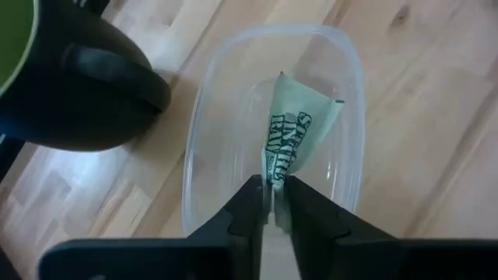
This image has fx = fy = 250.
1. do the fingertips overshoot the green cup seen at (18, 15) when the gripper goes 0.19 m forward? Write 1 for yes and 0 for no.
1
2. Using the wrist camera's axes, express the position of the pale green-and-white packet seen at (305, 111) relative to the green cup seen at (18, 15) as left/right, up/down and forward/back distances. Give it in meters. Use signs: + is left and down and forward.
(-0.168, +0.067, -0.055)
